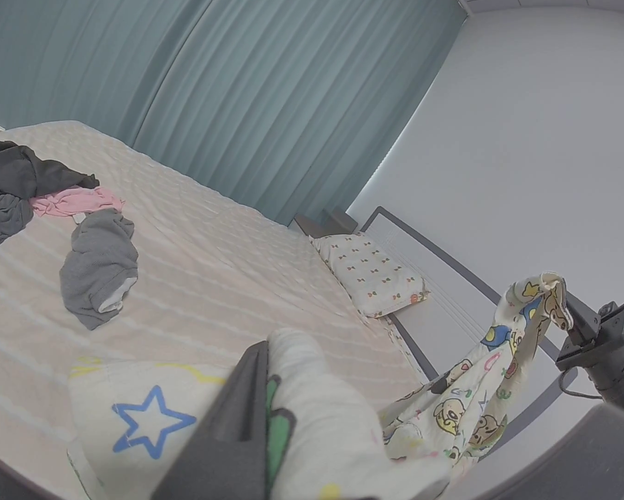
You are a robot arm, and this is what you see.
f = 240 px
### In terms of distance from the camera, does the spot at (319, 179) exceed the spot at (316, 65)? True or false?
True

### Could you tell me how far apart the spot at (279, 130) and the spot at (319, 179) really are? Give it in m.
Approx. 0.49 meters

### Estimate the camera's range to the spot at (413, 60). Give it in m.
Approx. 1.49 meters

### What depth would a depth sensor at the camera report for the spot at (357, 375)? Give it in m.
Approx. 0.69 meters

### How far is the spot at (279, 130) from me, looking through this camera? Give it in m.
Approx. 1.49 meters

